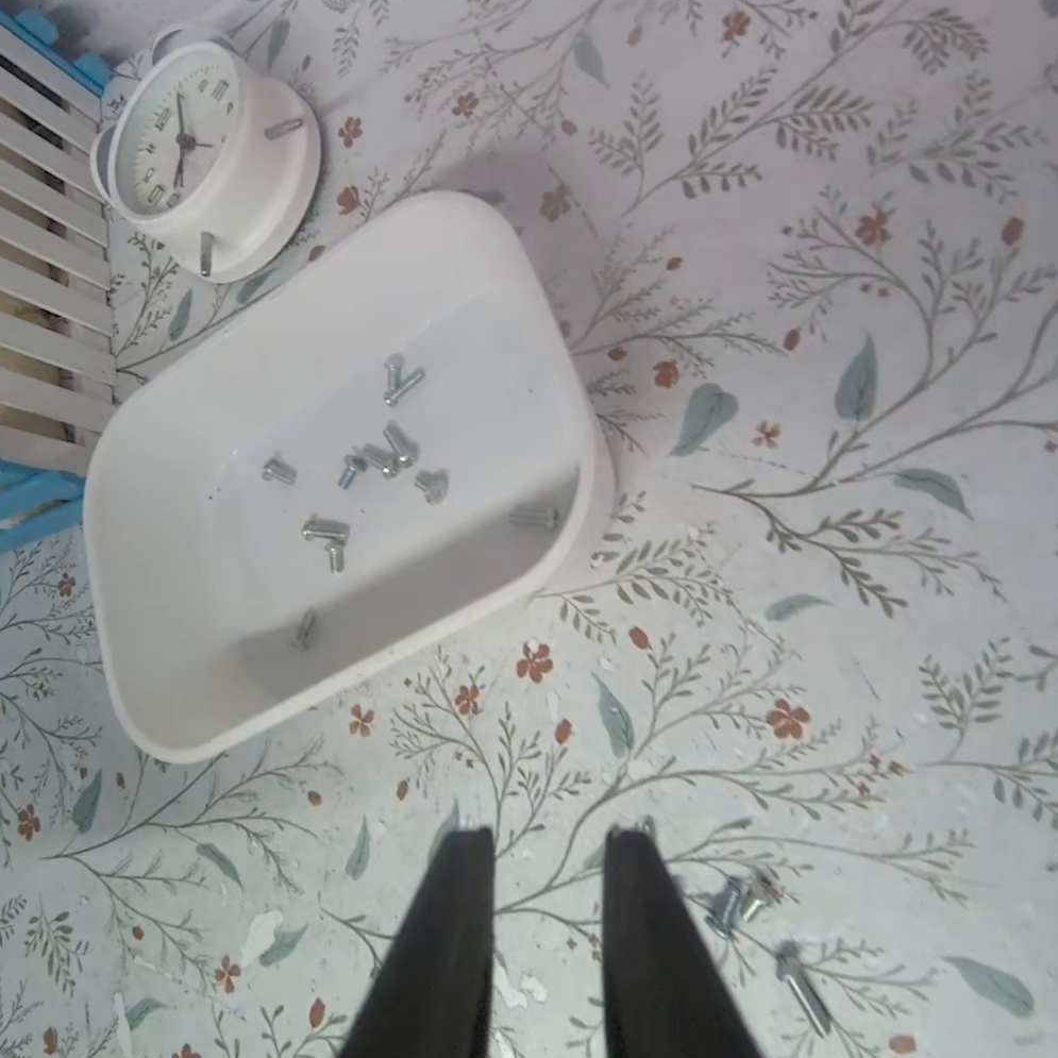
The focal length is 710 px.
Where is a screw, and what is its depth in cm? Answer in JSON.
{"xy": [790, 953], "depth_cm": 25.7}
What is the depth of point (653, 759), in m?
0.286
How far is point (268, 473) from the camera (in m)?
0.374
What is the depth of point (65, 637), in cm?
42.9
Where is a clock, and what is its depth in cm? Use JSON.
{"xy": [208, 147], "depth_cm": 38.1}
